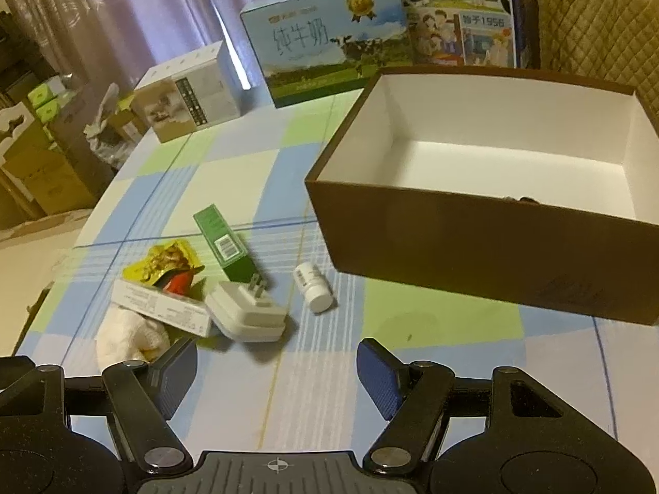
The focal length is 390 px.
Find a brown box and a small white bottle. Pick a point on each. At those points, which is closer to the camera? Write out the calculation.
Brown box: at (402, 160), depth: about 48.2 cm
Small white bottle: at (310, 283), depth: about 36.5 cm
Comparison: 36.5 < 48.2
Closer to the camera: small white bottle
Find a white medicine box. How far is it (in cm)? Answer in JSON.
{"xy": [190, 92], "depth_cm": 67.7}
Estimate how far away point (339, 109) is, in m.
0.629
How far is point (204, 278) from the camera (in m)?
0.454
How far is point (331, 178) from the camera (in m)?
0.354
